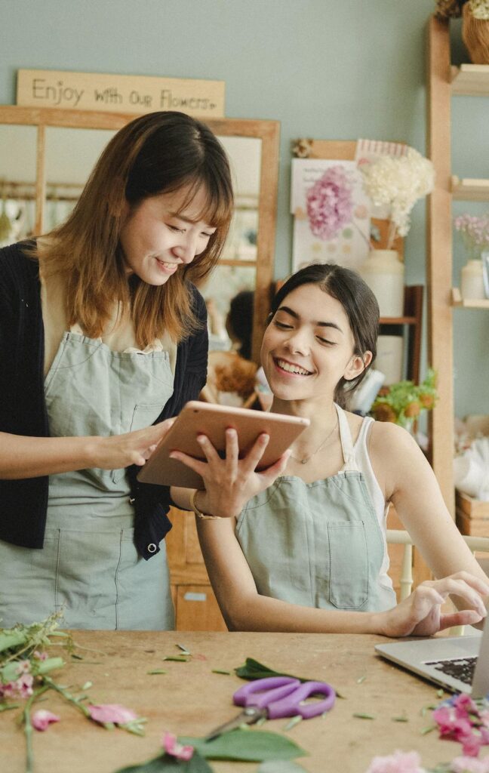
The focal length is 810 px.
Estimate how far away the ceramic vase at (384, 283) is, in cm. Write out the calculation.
Edges: (381, 249), (381, 317)
True span parallel to the image plane: about 25.3 cm
Span in the image = 317 - 249 = 68 px
Depth = focal length * true span / span in the image = 810 * 25.3 / 68 = 301.4 cm
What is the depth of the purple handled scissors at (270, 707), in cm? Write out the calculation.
Edges: (210, 732), (333, 705)
True span parallel to the image plane: about 16.2 cm
Span in the image = sqrt((333 - 210)^2 + (732 - 705)^2) = 126 px
Depth = focal length * true span / span in the image = 810 * 16.2 / 126 = 104.1 cm
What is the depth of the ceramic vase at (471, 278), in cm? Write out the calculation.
Edges: (470, 259), (473, 301)
True span parallel to the image plane: about 15.0 cm
Span in the image = sqrt((473 - 470)^2 + (301 - 259)^2) = 42 px
Depth = focal length * true span / span in the image = 810 * 15.0 / 42 = 289.3 cm
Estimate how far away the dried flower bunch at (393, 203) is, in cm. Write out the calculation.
Edges: (389, 153), (389, 248)
True span parallel to the image plane: about 33.7 cm
Span in the image = 248 - 153 = 95 px
Depth = focal length * true span / span in the image = 810 * 33.7 / 95 = 287.3 cm
